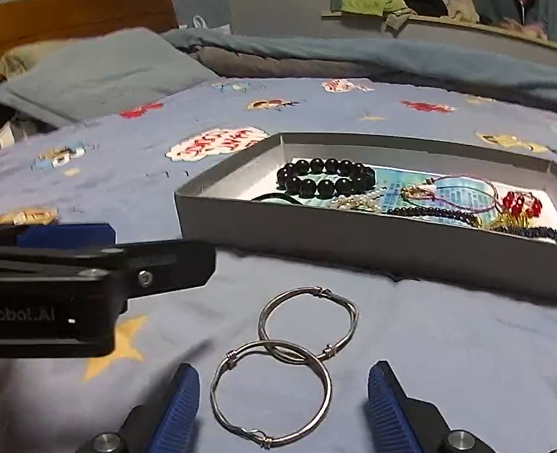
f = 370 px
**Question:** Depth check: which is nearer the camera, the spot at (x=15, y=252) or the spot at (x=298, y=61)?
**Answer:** the spot at (x=15, y=252)

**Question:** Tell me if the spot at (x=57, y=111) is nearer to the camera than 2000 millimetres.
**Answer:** yes

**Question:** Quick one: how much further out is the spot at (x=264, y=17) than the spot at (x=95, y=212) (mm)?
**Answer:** 1930 millimetres

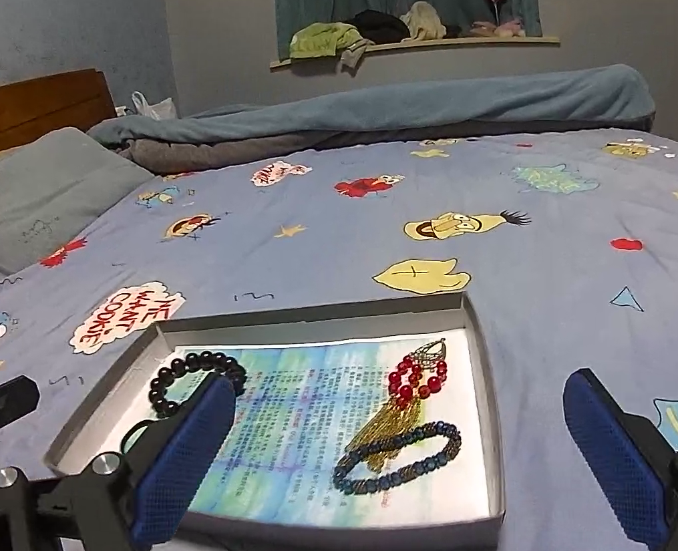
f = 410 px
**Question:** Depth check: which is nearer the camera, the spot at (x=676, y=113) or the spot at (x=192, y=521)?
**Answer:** the spot at (x=192, y=521)

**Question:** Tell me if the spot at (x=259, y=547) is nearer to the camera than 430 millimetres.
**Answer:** yes

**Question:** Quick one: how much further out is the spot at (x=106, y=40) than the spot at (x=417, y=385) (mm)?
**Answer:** 1318 millimetres

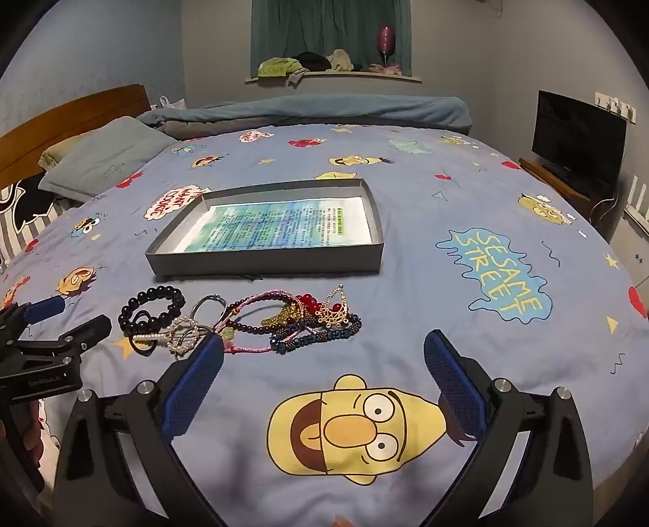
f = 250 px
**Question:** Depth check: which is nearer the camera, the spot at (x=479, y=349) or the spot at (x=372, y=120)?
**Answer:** the spot at (x=479, y=349)

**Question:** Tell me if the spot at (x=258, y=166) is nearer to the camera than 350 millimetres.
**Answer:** no

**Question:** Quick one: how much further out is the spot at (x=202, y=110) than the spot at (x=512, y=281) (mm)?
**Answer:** 834 millimetres

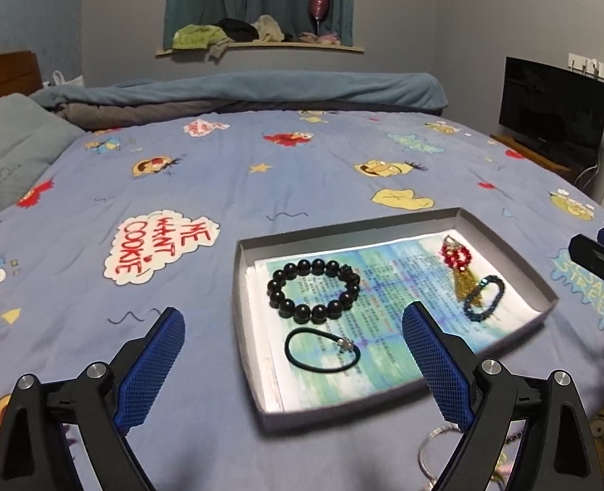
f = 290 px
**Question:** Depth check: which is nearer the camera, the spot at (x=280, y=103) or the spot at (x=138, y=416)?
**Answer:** the spot at (x=138, y=416)

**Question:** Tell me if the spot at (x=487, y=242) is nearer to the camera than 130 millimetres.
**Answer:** no

